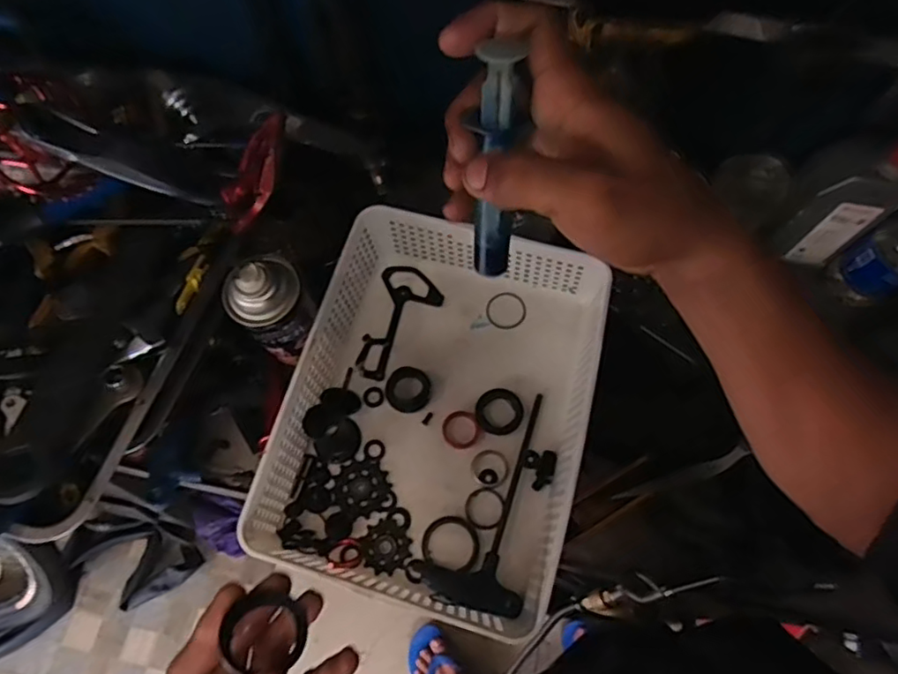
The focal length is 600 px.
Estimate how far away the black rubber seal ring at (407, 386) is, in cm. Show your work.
Edges: (384, 390), (431, 390)
Real size ≈ 4.5 cm
Apparent size = 431 - 384 = 47 px
Distance = focal length * real size / apparent size = 600 * 4.5 / 47 = 57.4 cm
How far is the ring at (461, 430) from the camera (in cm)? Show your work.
Edges: (441, 430), (481, 430)
Real size ≈ 3.7 cm
Apparent size = 481 - 441 = 40 px
Distance = focal length * real size / apparent size = 600 * 3.7 / 40 = 55.5 cm
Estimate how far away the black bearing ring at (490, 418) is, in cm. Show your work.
Edges: (474, 411), (524, 411)
Real size ≈ 4.7 cm
Apparent size = 524 - 474 = 50 px
Distance = focal length * real size / apparent size = 600 * 4.7 / 50 = 56.4 cm
